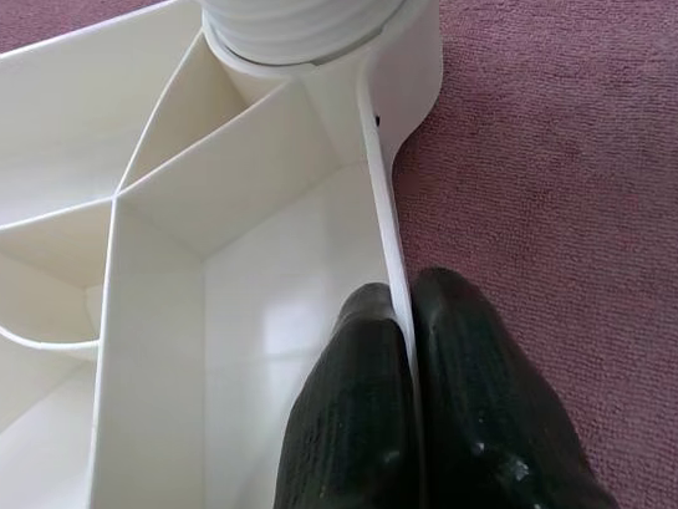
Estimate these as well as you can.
What's the distance to the point at (x=632, y=120) from the camera position? Answer in a sentence. Answer: Its depth is about 5.3 inches.
What's nearer the camera in this picture, the point at (x=572, y=242) or the point at (x=656, y=499)? Answer in a sentence. Answer: That's the point at (x=656, y=499).
Estimate how far from the lens the point at (x=674, y=19) is. Tell me briefly. Answer: Roughly 5.7 inches from the viewpoint.
Guess how far the point at (x=46, y=275) is from the lens. Tell me briefly. Answer: Looks like 6.2 inches.
How far back from the lens is the point at (x=203, y=322)? Answer in a sentence. Answer: Its depth is about 5.8 inches.
